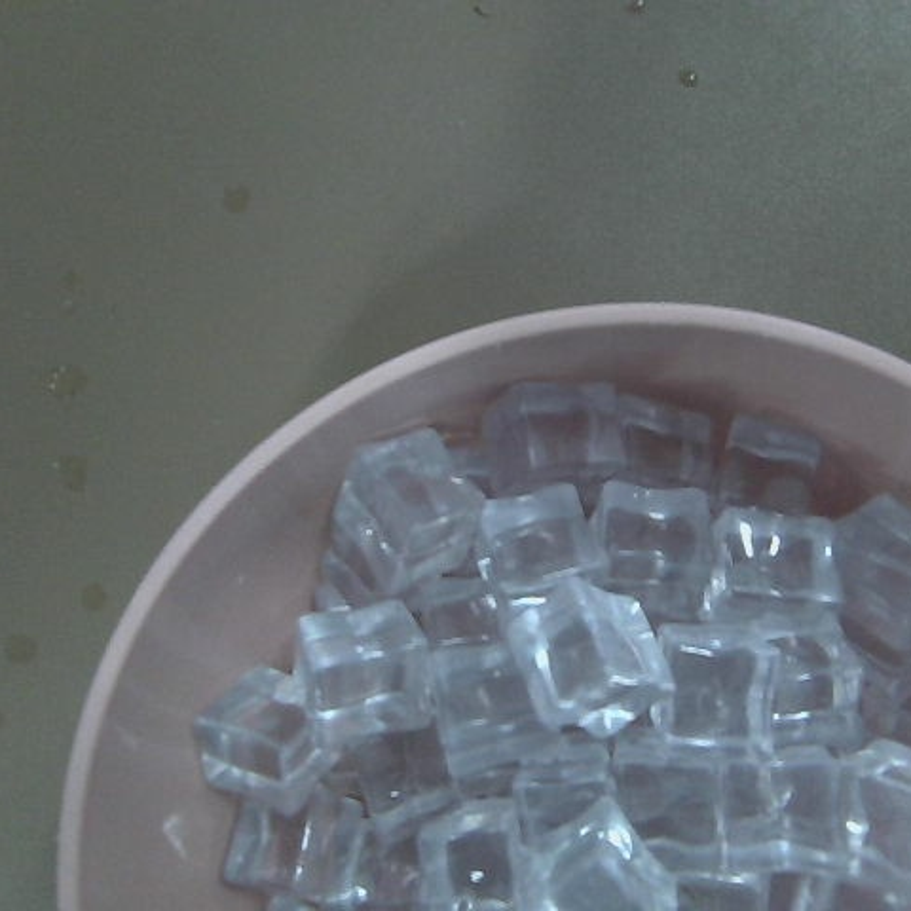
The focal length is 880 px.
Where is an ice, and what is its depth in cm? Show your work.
Location: (585, 646)
Opposite edges: (556, 587), (619, 727)
Size in pixels = √((619 − 556)² + (727 − 587)²) = 154 px
Actual size ≈ 3.1 cm
Depth = focal length × actual size / size in pixels = 880 × 3.1 / 154 = 17.7 cm
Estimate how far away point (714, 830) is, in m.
0.184
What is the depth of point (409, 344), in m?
0.245
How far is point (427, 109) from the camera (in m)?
0.243
